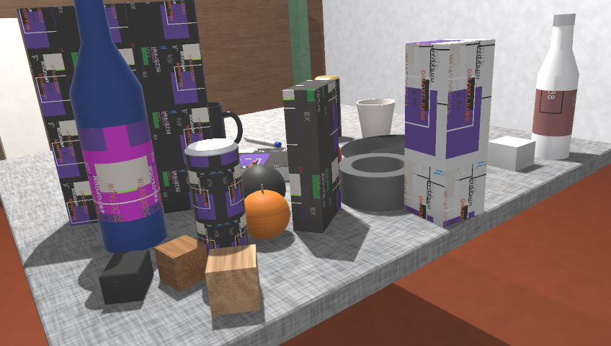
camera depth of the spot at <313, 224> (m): 0.543
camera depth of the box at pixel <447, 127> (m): 0.499
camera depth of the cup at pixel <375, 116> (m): 0.905
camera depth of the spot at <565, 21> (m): 0.699
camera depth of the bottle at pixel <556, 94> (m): 0.722
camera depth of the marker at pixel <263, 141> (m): 0.967
